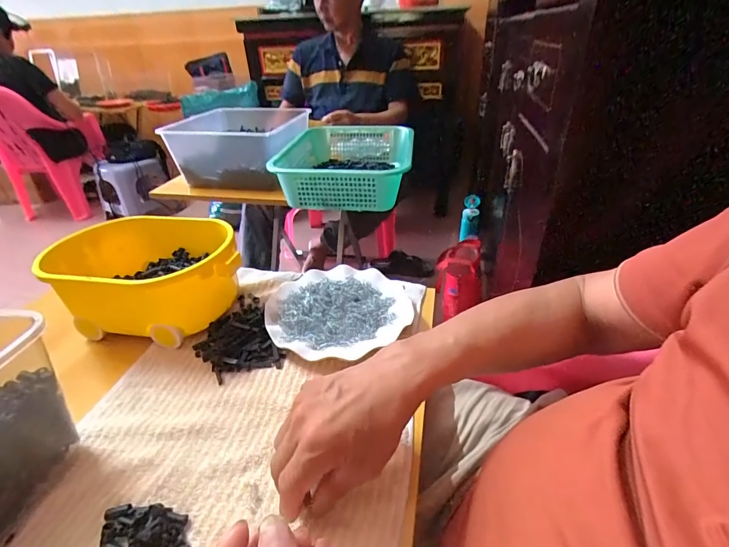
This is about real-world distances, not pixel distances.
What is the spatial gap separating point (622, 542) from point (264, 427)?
0.954 ft

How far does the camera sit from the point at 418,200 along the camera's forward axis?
1926 millimetres

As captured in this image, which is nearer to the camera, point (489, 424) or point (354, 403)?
point (354, 403)

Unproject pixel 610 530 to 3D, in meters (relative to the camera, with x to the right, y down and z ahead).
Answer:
(0.132, 0.138, 0.204)

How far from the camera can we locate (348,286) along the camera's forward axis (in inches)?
21.08

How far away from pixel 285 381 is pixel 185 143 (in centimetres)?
74.5

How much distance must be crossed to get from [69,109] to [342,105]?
4.407 feet

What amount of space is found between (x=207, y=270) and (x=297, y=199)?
39.5 centimetres

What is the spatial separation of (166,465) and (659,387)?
393 millimetres

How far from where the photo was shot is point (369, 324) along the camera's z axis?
47.6 cm

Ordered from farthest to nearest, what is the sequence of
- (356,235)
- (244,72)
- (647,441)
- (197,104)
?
1. (244,72)
2. (197,104)
3. (356,235)
4. (647,441)

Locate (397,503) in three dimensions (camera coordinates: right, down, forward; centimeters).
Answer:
(2.7, 18.8, 31.1)

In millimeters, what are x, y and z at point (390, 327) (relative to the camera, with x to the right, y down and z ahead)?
(32, 67, 471)

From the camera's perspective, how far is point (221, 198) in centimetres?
93.2

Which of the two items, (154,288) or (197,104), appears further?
(197,104)

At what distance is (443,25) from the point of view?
167.2cm

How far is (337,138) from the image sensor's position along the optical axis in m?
1.090

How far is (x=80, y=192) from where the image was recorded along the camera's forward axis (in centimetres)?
206.0

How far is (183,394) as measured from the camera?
411 mm

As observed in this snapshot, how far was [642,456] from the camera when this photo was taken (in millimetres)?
221

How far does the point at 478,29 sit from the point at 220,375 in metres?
2.209

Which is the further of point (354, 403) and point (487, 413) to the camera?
point (487, 413)

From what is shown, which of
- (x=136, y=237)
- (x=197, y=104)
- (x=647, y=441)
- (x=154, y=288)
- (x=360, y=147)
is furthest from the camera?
(x=197, y=104)
